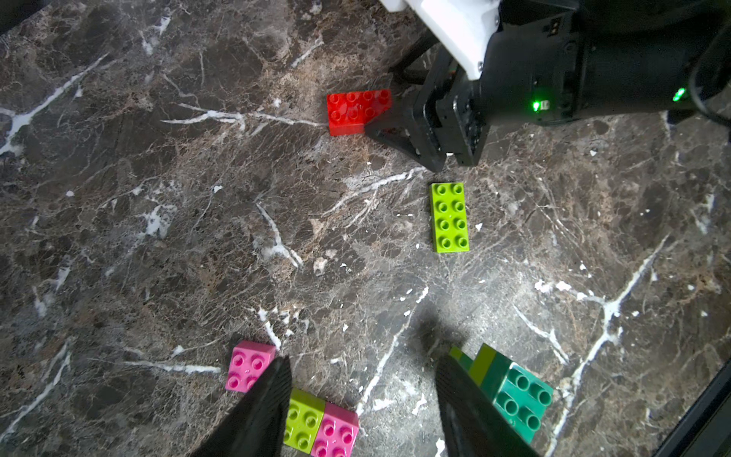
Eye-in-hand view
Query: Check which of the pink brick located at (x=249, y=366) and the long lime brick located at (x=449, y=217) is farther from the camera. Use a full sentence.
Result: As for the pink brick located at (x=249, y=366) and the long lime brick located at (x=449, y=217), the farther away is the long lime brick.
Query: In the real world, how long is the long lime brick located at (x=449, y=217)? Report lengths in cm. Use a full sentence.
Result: The longest measurement of the long lime brick located at (x=449, y=217) is around 6.4 cm.
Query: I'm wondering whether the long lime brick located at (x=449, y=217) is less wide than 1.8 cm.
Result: no
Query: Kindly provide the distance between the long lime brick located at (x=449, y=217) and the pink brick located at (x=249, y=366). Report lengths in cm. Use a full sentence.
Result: The real-world distance between the long lime brick located at (x=449, y=217) and the pink brick located at (x=249, y=366) is approximately 21.8 cm.
